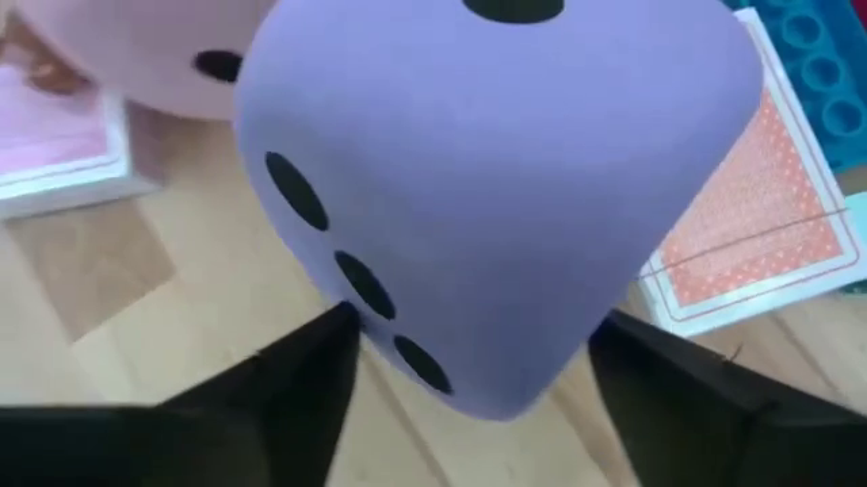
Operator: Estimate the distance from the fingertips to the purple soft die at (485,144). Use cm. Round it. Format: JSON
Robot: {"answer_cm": 6}
